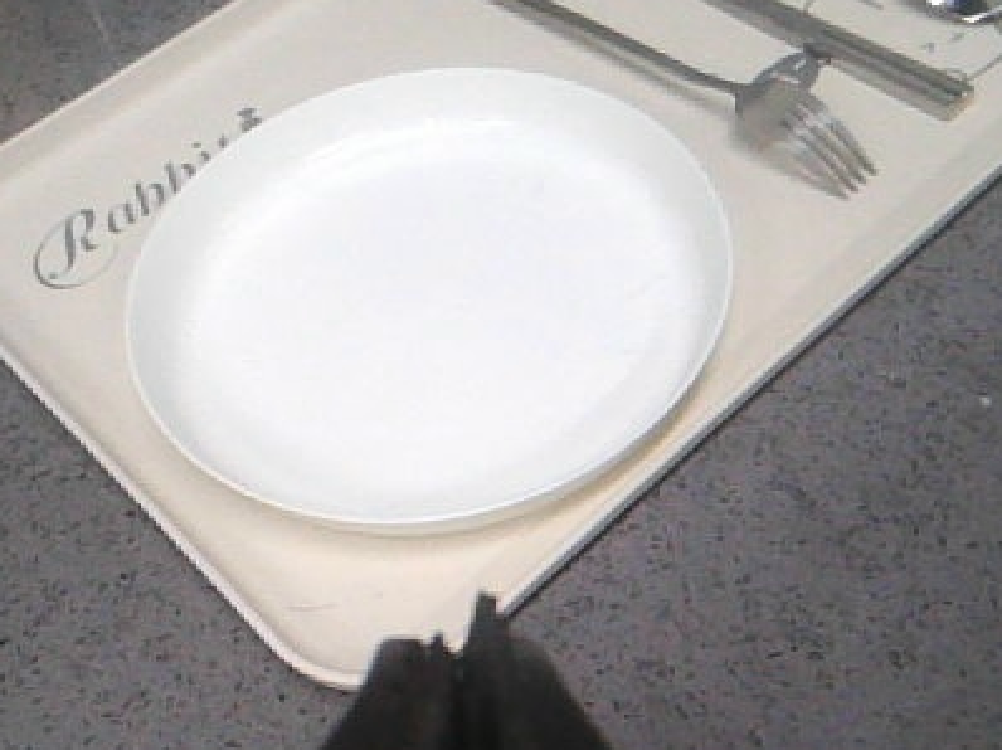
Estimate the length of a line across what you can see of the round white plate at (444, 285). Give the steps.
True span ~ 18.0 cm
Opposite edges: (132, 349), (728, 250)
Apparent span = sqrt((728 - 132)**2 + (349 - 250)**2) = 604 px
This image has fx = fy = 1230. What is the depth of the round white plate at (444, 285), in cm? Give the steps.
Distance from the camera = focal length * true span / apparent span = 1230 * 18.0 / 604 = 36.7 cm
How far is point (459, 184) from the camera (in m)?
0.415
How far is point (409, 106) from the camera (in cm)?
42.7
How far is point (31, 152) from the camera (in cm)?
45.0
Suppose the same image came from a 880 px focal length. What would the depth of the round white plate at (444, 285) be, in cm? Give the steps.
Distance from the camera = focal length * true span / apparent span = 880 * 18.0 / 604 = 26.2 cm
